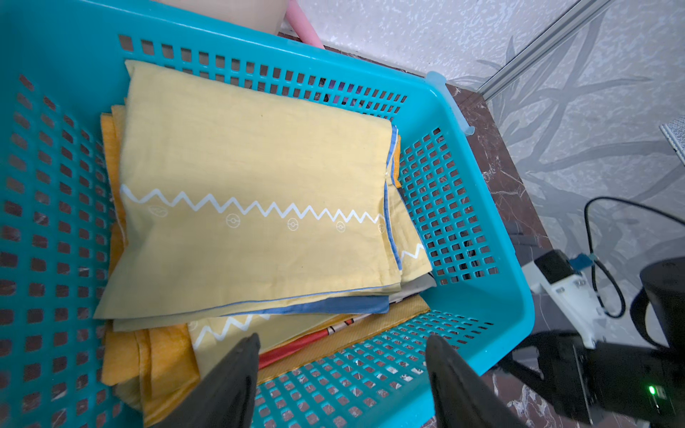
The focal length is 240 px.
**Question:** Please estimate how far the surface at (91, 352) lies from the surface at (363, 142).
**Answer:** Around 25.1 centimetres, point to point.

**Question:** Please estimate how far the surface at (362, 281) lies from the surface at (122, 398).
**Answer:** Around 18.0 centimetres, point to point.

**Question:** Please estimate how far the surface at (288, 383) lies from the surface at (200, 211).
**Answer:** Around 13.6 centimetres, point to point.

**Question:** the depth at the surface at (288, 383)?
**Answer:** 17.7 centimetres.

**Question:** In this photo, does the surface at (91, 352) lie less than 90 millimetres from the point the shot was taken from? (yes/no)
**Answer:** No.

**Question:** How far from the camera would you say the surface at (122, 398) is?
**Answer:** 14.0 centimetres or so.

